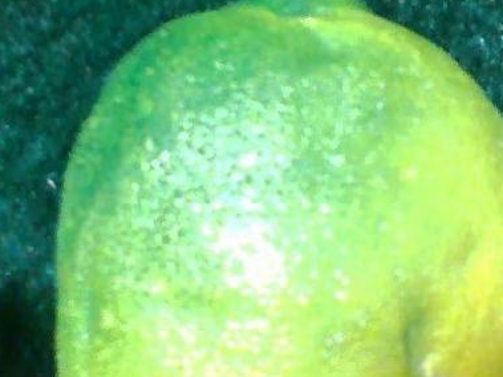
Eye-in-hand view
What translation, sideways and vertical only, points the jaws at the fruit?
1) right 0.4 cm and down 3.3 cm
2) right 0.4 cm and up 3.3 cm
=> 2
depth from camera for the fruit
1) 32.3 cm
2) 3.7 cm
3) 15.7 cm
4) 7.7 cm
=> 4
